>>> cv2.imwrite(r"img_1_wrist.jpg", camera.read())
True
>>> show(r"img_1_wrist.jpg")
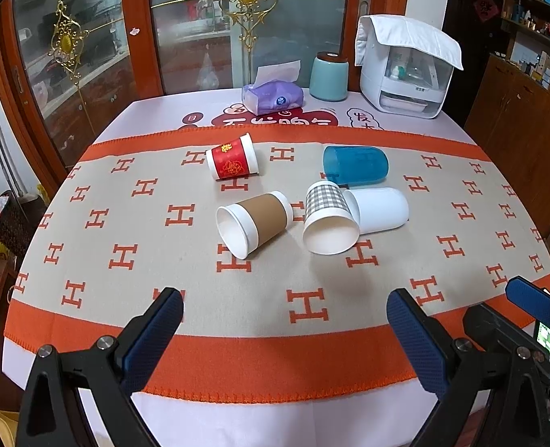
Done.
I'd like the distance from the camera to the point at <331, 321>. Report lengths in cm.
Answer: 27.3
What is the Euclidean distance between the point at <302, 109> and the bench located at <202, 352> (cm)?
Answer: 59.1
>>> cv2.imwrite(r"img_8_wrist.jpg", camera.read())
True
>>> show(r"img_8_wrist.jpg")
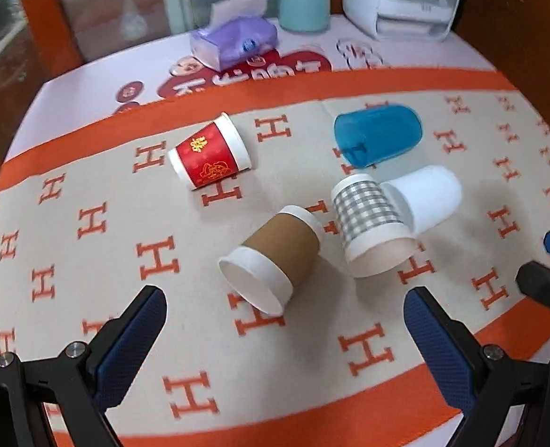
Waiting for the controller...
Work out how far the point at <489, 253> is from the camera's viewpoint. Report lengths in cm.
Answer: 29.1
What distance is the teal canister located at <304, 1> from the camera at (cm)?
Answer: 45.0
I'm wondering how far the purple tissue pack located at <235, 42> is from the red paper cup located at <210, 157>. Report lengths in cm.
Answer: 27.2
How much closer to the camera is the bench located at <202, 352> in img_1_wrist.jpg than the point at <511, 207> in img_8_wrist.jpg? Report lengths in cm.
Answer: 7.2
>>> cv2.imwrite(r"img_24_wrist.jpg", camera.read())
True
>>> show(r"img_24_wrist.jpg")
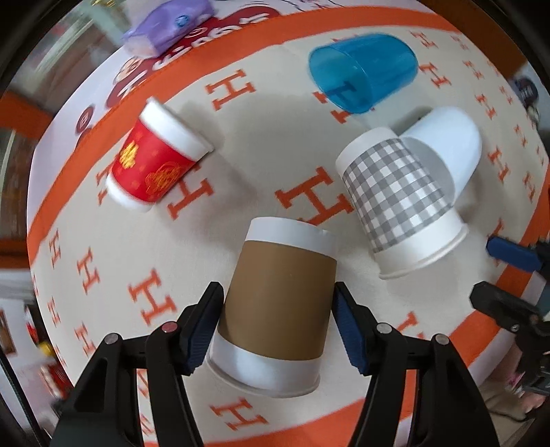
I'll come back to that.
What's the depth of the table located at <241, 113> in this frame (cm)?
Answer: 17.6
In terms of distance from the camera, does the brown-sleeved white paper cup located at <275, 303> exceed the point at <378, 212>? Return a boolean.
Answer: false
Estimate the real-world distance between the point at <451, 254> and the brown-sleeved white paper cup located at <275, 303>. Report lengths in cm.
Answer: 17.8
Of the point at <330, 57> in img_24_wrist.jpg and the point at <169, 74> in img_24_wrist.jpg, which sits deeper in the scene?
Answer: point at <169, 74> in img_24_wrist.jpg
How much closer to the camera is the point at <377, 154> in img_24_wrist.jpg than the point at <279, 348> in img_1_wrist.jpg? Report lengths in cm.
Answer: 14.5
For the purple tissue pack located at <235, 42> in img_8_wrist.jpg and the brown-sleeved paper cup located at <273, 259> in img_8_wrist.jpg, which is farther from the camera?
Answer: purple tissue pack
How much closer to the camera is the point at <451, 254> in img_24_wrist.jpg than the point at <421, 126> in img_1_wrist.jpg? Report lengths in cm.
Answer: 44.6
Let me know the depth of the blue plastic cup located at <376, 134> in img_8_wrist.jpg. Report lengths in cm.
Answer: 30.3
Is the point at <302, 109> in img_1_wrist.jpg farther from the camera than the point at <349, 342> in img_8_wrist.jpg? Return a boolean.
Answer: true
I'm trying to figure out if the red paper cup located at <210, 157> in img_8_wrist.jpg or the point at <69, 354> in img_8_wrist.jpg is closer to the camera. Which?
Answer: point at <69, 354> in img_8_wrist.jpg
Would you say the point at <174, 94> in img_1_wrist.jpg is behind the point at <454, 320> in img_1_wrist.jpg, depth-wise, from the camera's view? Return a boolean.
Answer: true
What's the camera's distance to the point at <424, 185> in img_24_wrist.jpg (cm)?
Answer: 9.6
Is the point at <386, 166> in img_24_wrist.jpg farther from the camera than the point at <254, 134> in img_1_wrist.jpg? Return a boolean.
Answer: false
